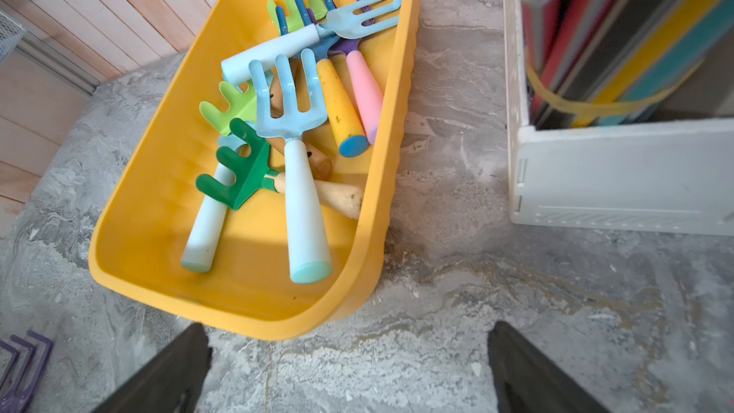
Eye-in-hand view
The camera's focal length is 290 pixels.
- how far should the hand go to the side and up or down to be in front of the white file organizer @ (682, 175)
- 0.125 m right, then 0.038 m up
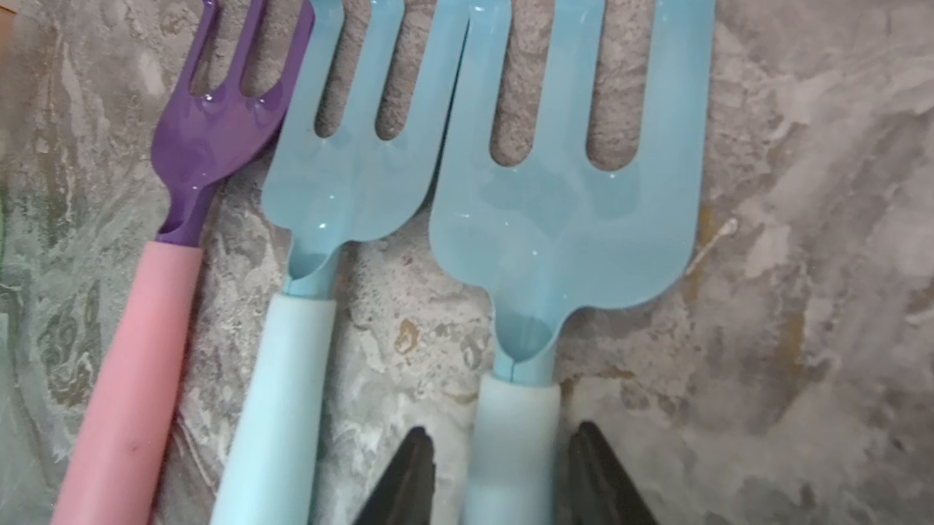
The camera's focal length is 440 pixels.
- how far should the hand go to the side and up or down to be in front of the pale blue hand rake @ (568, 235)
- 0.014 m right, then 0.036 m up
